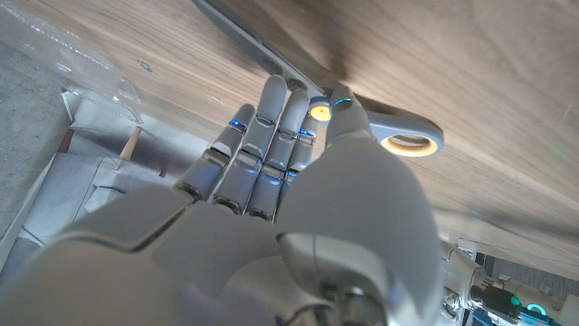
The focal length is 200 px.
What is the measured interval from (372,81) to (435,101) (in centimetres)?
4.1

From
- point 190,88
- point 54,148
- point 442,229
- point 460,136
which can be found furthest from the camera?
point 54,148

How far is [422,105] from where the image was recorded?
0.135 metres

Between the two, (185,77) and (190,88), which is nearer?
(185,77)

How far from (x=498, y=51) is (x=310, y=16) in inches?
3.36

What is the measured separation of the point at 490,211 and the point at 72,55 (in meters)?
0.627

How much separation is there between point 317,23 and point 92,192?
2.804 feet

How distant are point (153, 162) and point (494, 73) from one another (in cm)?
81.5

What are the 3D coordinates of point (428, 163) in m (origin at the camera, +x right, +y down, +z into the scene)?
(0.151, -0.004, 0.211)

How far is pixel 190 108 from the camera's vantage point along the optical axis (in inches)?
14.83

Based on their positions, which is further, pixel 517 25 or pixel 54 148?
pixel 54 148

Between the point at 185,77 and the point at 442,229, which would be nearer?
the point at 185,77

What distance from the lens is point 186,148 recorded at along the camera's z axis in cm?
71.4

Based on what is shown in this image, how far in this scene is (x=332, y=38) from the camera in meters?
0.113

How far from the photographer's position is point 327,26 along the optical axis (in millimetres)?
107

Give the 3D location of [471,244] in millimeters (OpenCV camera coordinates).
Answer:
(566, 216, 609)

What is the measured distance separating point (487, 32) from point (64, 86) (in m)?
1.004

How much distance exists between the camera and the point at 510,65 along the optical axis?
0.297 ft

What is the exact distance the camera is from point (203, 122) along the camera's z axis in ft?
1.461

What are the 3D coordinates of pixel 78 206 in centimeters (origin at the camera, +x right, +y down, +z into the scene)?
(-66.2, 11.5, 63.9)

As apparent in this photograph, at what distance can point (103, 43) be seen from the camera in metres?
0.248

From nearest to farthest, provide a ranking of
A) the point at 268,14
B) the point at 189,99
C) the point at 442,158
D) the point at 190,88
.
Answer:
the point at 268,14 < the point at 442,158 < the point at 190,88 < the point at 189,99

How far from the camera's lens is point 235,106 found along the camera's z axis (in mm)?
274
